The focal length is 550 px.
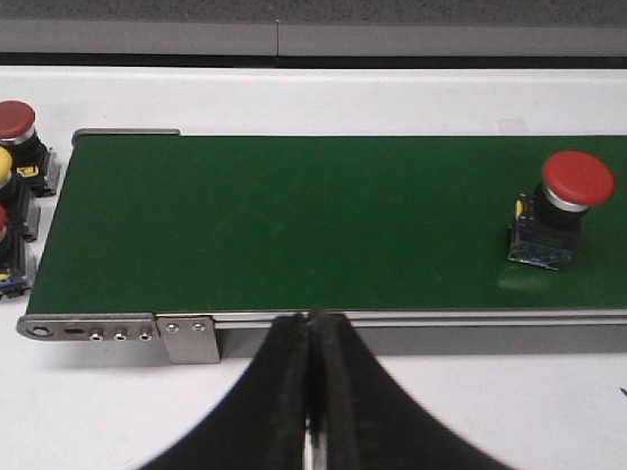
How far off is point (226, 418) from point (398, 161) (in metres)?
0.351

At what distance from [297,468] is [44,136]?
503mm

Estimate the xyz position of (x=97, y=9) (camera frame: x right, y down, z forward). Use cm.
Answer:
(-19.6, -20.5, 50.2)

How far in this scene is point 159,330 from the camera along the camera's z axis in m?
0.340

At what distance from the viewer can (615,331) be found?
0.416 meters

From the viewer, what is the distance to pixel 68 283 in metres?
0.338

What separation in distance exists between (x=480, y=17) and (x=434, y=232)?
26.5cm

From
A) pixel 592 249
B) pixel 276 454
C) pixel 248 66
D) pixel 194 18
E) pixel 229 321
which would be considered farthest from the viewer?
pixel 248 66

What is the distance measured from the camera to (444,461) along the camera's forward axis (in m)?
0.065

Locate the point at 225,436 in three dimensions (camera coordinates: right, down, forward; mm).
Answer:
(-11, 26, 72)

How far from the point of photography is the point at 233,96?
1.765 feet

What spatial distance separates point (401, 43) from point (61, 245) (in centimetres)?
37.9

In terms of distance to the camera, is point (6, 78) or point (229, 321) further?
point (6, 78)

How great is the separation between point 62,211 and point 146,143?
7.8 cm

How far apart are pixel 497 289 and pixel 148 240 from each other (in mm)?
224

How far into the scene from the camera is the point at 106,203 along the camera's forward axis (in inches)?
14.80

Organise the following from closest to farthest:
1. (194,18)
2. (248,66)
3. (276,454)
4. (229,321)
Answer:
(276,454), (229,321), (194,18), (248,66)

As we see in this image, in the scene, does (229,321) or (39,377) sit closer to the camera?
(229,321)

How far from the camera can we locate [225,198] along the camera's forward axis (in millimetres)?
383

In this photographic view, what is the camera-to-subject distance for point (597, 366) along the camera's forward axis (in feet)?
1.310

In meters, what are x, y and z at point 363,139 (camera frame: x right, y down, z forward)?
(0.038, -0.072, 0.421)

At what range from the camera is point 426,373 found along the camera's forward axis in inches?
15.39

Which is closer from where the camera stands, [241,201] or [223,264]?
[223,264]
